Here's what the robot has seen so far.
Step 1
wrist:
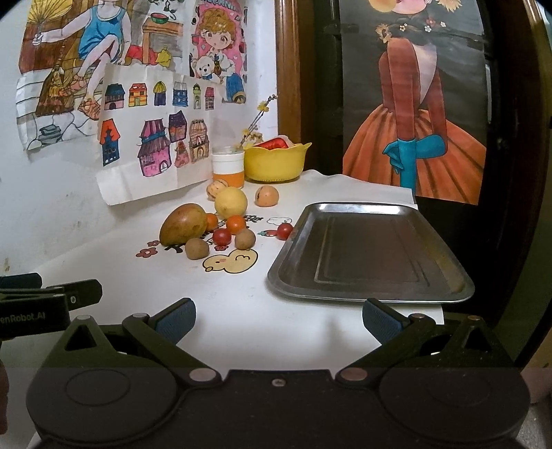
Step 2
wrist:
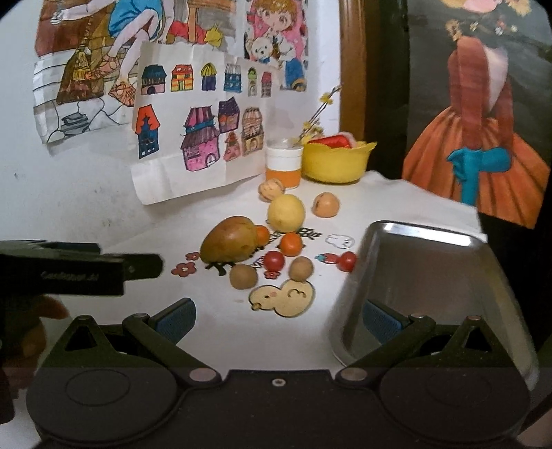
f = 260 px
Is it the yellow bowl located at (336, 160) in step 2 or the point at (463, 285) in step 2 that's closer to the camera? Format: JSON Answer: {"answer": "point at (463, 285) in step 2"}
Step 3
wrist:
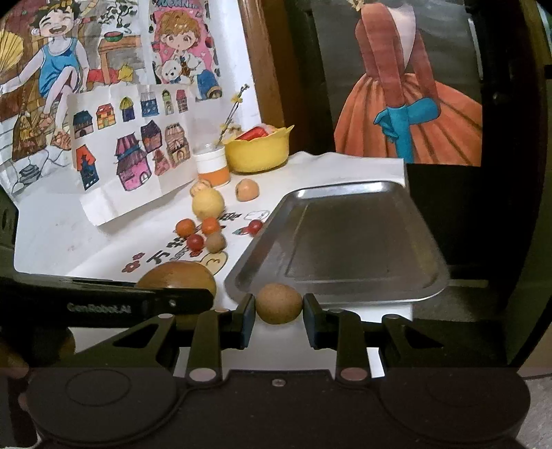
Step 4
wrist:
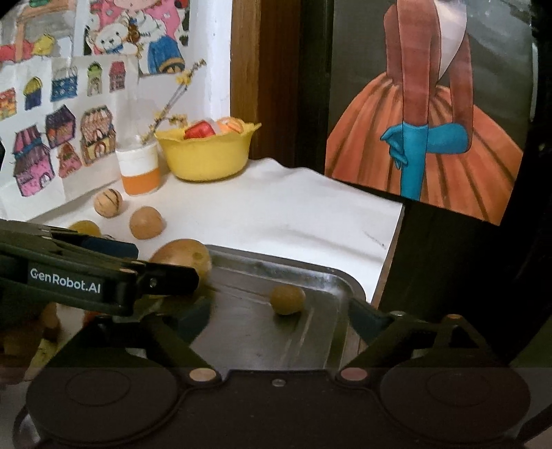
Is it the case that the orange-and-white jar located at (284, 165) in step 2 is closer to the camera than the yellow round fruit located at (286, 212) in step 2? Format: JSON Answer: {"answer": false}
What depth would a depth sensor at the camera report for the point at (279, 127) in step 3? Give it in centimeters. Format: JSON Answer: {"answer_cm": 76.6}
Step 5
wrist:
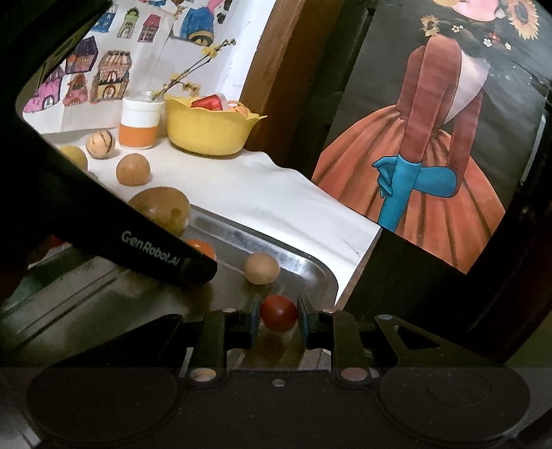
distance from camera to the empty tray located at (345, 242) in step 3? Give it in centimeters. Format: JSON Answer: {"answer_cm": 29.9}
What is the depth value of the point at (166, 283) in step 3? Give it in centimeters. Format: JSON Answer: {"answer_cm": 17.9}
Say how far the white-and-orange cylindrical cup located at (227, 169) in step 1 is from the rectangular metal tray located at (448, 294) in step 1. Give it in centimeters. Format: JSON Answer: {"answer_cm": 53.8}
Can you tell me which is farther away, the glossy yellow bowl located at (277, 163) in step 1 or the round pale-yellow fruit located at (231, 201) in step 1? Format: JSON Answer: {"answer": "glossy yellow bowl"}
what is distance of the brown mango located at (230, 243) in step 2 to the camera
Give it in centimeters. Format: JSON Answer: {"answer_cm": 29.0}
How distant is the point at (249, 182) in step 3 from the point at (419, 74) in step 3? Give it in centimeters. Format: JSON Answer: {"answer_cm": 74.8}
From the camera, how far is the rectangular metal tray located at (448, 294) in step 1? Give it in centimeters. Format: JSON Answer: {"answer_cm": 19.1}
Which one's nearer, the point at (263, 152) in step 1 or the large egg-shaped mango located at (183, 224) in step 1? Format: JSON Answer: {"answer": "large egg-shaped mango located at (183, 224) in step 1"}
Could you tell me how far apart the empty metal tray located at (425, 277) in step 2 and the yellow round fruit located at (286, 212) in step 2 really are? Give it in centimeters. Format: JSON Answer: {"answer_cm": 20.5}
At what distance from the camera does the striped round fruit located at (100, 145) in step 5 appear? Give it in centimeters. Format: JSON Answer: {"answer_cm": 31.0}
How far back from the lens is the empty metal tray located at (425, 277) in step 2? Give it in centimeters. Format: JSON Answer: {"answer_cm": 27.9}
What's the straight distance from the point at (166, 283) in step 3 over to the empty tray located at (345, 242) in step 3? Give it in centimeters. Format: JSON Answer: {"answer_cm": 20.4}
